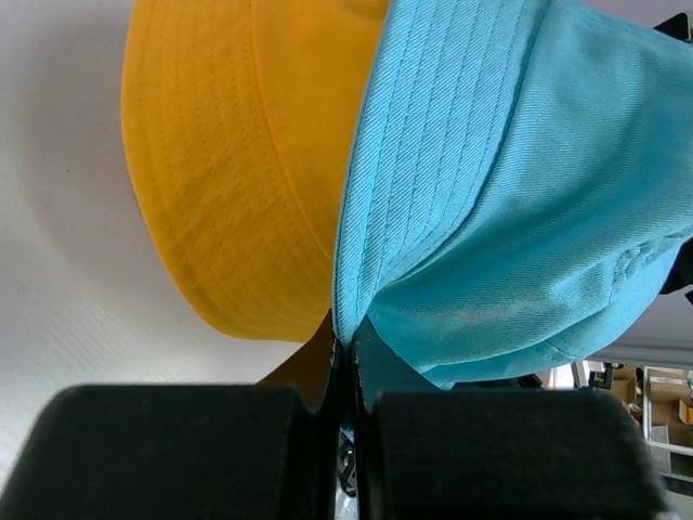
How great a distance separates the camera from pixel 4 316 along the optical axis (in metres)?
0.20

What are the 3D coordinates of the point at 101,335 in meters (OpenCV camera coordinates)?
(-0.139, 0.040, 0.234)

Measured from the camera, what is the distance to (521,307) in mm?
156

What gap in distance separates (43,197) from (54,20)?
0.312ft

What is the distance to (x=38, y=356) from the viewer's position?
0.21 m

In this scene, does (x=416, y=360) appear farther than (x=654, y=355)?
No

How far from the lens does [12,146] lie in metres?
0.20

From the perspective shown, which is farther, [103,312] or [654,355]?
[654,355]

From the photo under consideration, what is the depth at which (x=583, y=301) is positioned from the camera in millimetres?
156

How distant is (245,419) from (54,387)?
0.24 m

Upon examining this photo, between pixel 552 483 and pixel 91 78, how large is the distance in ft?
0.94

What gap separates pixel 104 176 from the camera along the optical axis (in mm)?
238

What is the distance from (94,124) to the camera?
0.23 metres

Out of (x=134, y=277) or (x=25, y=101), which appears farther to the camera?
(x=134, y=277)

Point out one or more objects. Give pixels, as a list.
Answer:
- yellow hat [233,163]

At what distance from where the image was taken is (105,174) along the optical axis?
0.24 m

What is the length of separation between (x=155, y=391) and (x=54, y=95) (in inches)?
9.90

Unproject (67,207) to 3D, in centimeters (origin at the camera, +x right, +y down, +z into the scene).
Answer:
(-15.0, -3.0, 22.2)
